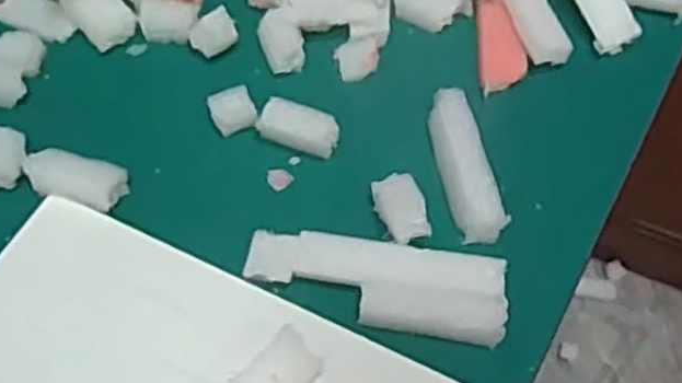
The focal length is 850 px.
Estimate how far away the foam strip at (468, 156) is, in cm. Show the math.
Endpoints: (439, 90), (490, 244)
True size ≈ 10.3 cm
Size in the image = √((490 - 439)² + (244 - 90)²) = 162 px
Depth = focal length · true size / size in the image = 850 · 10.3 / 162 = 54.0 cm
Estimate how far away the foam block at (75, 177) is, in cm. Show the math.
Endpoints: (23, 165), (127, 193)
True size ≈ 6.9 cm
Size in the image = √((127 - 23)² + (193 - 165)²) = 108 px
Depth = focal length · true size / size in the image = 850 · 6.9 / 108 = 54.3 cm
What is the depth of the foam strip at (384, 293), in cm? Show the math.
Endpoints: (245, 261), (508, 306)
True size ≈ 15.9 cm
Size in the image = √((508 - 245)² + (306 - 261)²) = 267 px
Depth = focal length · true size / size in the image = 850 · 15.9 / 267 = 50.6 cm
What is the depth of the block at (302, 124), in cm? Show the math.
Endpoints: (259, 116), (338, 142)
True size ≈ 5.5 cm
Size in the image = √((338 - 259)² + (142 - 116)²) = 83 px
Depth = focal length · true size / size in the image = 850 · 5.5 / 83 = 56.3 cm
